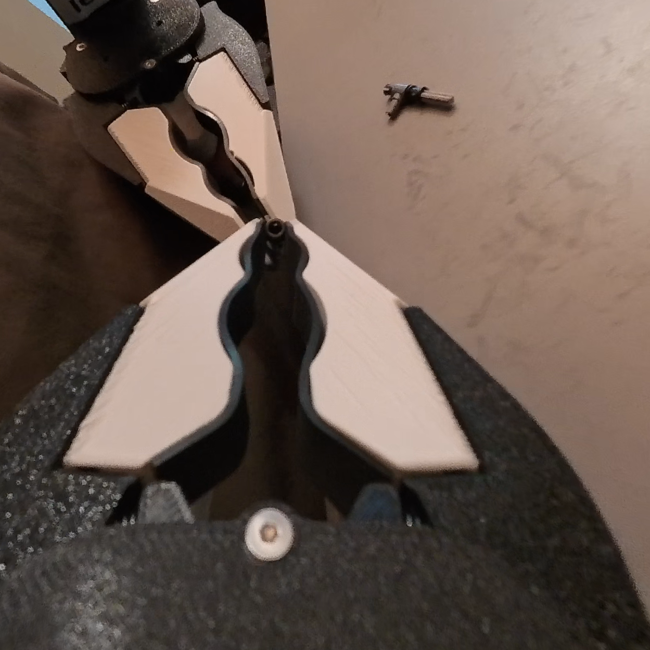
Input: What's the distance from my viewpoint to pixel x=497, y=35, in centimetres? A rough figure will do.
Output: 17 centimetres
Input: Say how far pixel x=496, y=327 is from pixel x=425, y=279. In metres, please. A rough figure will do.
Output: 0.03 metres
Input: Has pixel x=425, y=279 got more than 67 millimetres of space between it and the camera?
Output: Yes
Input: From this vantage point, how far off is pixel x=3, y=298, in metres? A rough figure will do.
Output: 0.15 metres
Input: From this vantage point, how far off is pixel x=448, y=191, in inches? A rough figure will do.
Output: 7 inches
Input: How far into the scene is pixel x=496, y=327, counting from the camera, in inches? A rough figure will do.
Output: 6 inches
